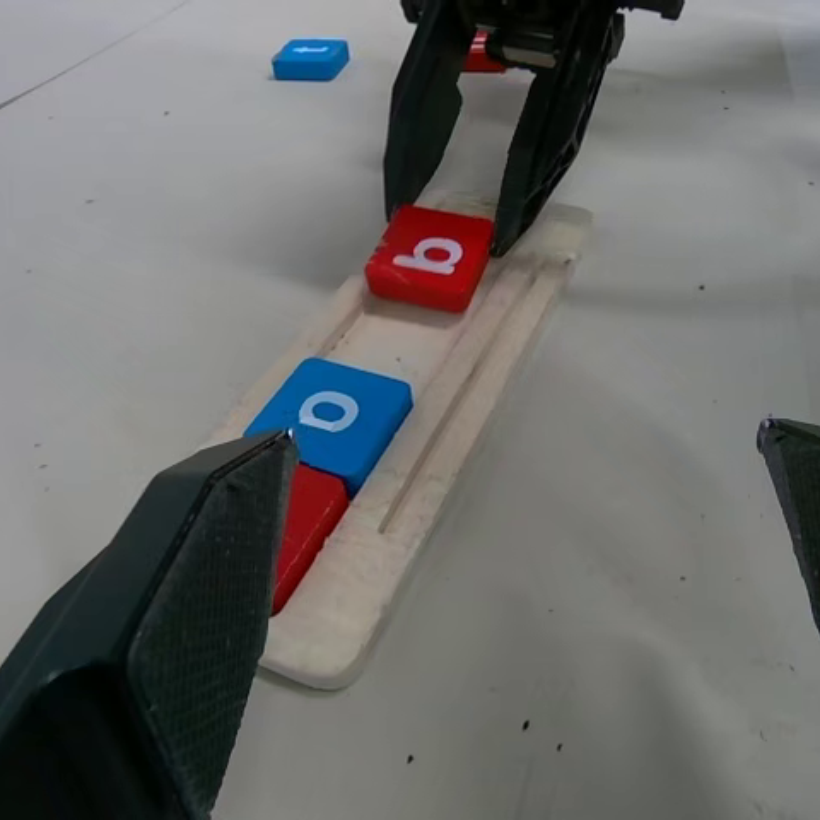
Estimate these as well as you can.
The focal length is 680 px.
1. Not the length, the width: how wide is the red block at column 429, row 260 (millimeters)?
~33 millimeters
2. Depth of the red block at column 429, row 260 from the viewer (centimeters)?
~19.9 centimeters
